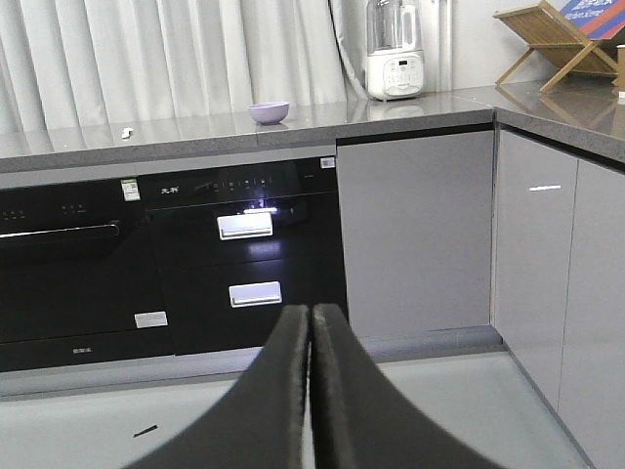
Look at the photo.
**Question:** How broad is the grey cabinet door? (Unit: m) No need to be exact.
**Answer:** 0.5 m.

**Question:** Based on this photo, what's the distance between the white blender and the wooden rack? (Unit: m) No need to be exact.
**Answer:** 0.5 m.

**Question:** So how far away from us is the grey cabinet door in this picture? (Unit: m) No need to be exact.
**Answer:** 1.5 m.

